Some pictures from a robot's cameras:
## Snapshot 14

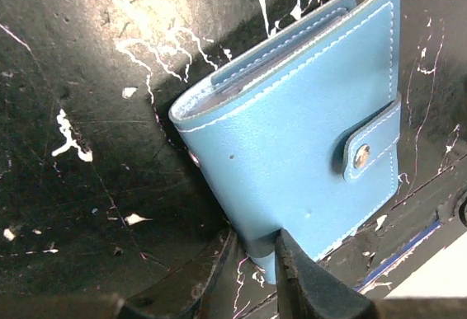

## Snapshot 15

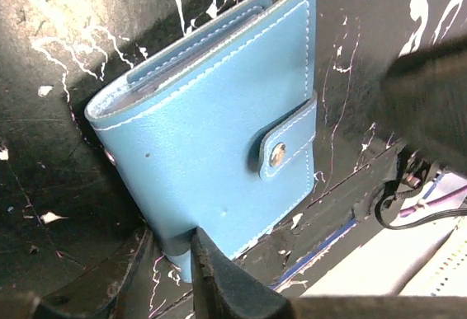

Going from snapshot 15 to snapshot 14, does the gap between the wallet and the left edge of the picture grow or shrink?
grow
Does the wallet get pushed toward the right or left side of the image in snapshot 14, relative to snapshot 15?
right
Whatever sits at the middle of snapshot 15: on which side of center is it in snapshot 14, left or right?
right
